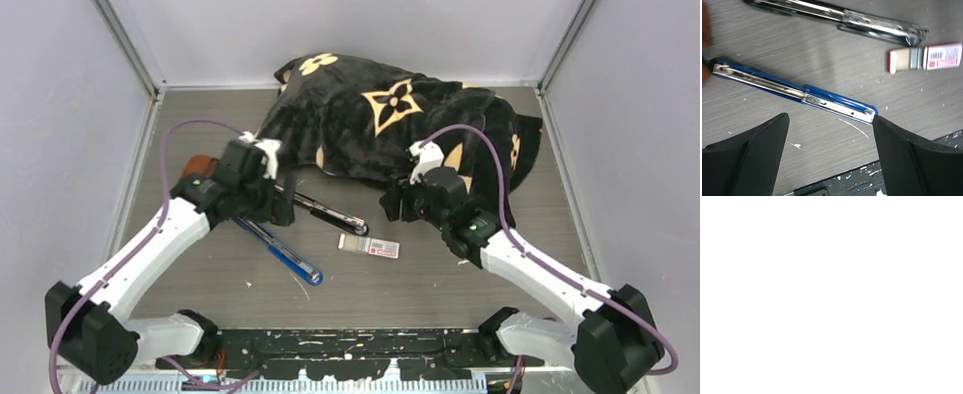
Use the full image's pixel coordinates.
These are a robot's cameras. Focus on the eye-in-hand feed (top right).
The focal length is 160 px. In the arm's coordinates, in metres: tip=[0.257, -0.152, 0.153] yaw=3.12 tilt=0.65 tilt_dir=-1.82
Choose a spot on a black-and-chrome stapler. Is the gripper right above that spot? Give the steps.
Black-and-chrome stapler: at (865, 22)
Spot straight below the gripper: (818, 89)
Gap right in the image ≈ 0.070 m
Gap up in the image ≈ 0.105 m
Image right, in the arm's axes = (cos(yaw), sin(yaw)) = (cos(3.12), sin(3.12)) = (-1.000, 0.022)
Image up, in the arm's axes = (-sin(yaw), cos(yaw)) = (-0.022, -1.000)
Move = gap right × image right + gap up × image up = 0.070 × (-1.000, 0.022) + 0.105 × (-0.022, -1.000) = (-0.072, -0.103) m
New position = tip + move = (0.257, -0.152) + (-0.072, -0.103) = (0.185, -0.255) m
Distance to move = √((-0.072)² + (-0.103)²) = 0.126 m
Lined up (within 0.02 m)? 0.126 ≥ 0.02, so no
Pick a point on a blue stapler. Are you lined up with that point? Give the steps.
Blue stapler: at (796, 94)
Spot straight below the gripper: (818, 89)
Gap right in the image ≈ -0.037 m
Gap up in the image ≈ -0.004 m
Image right, in the arm's axes = (cos(yaw), sin(yaw)) = (cos(3.12), sin(3.12)) = (-1.000, 0.022)
Image up, in the arm's axes = (-sin(yaw), cos(yaw)) = (-0.022, -1.000)
Move = gap right × image right + gap up × image up = -0.037 × (-1.000, 0.022) + (-0.004) × (-0.022, -1.000) = (0.037, 0.003) m
New position = tip + move = (0.257, -0.152) + (0.037, 0.003) = (0.294, -0.149) m
Distance to move = √(0.037² + 0.003²) = 0.037 m
Lined up (within 0.02 m)? 0.037 ≥ 0.02, so no
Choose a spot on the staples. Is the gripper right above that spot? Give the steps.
Staples: at (926, 58)
Spot straight below the gripper: (818, 89)
Gap right in the image ≈ 0.198 m
Gap up in the image ≈ 0.054 m
Image right, in the arm's axes = (cos(yaw), sin(yaw)) = (cos(3.12), sin(3.12)) = (-1.000, 0.022)
Image up, in the arm's axes = (-sin(yaw), cos(yaw)) = (-0.022, -1.000)
Move = gap right × image right + gap up × image up = 0.198 × (-1.000, 0.022) + 0.054 × (-0.022, -1.000) = (-0.199, -0.050) m
New position = tip + move = (0.257, -0.152) + (-0.199, -0.050) = (0.058, -0.202) m
Distance to move = √((-0.199)² + (-0.050)²) = 0.205 m
Lined up (within 0.02 m)? 0.205 ≥ 0.02, so no
